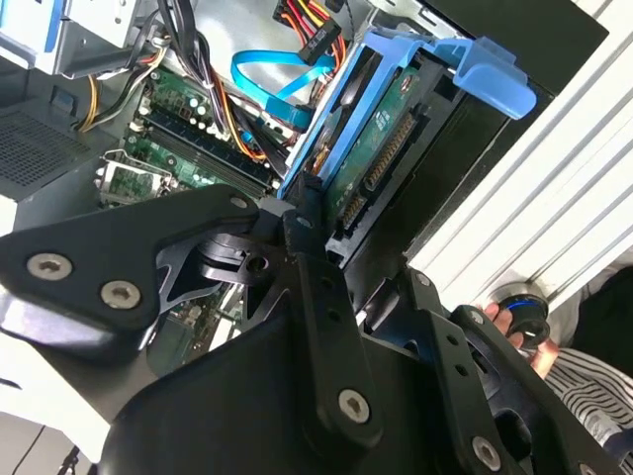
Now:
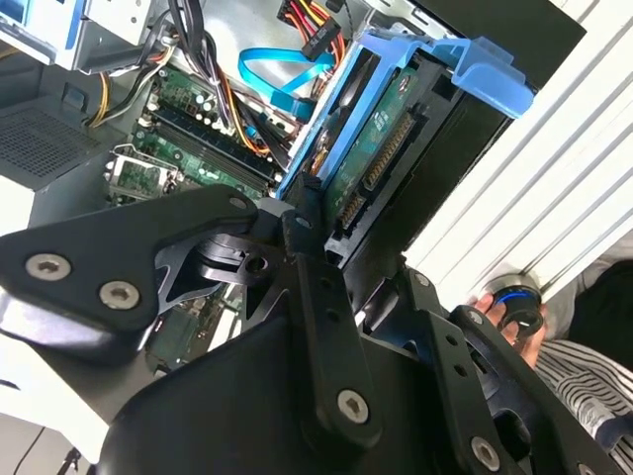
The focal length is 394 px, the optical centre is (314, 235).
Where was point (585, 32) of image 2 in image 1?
[607, 33]
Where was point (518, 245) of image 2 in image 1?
[525, 253]
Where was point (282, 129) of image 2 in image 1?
[280, 133]
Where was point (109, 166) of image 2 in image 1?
[99, 173]
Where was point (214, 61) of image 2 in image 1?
[207, 64]
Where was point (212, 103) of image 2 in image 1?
[206, 107]
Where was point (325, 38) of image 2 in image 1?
[325, 39]
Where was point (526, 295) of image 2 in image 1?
[532, 304]
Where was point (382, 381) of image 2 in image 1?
on the gripper
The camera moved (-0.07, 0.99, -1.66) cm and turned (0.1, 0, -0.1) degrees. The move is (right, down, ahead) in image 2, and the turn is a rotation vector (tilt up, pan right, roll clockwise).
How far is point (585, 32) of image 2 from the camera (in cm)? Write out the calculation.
Match in image 1: (607, 33)
Lens distortion: small
Without the rotation = (607, 33) rotated by (-0.1, 0, 0.1) degrees = (607, 34)
Disparity in x = 607 - 585 = 22 px
Pixels from centre = 607 - 314 = 293 px
Depth = (focal length × move right - pixels from centre × move ahead) / disparity = (394 × (-0.07) - 293 × (-1.66)) / 22 = (-27.58 - (-486.38)) / 22 = 458.8 / 22 = 20.9 cm
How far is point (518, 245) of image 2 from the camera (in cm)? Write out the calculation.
Match in image 1: (525, 253)
Lens distortion: small
Without the rotation = (525, 253) rotated by (-0.1, 0, 0.1) degrees = (525, 254)
Disparity in y = 254 - 245 = 9 px, too small to triangulate
Depth by eye ≈ 47.3 cm
